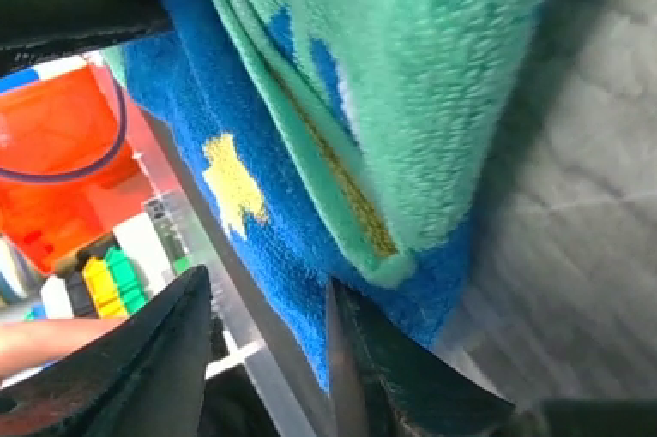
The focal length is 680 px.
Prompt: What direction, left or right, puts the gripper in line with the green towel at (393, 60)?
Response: right

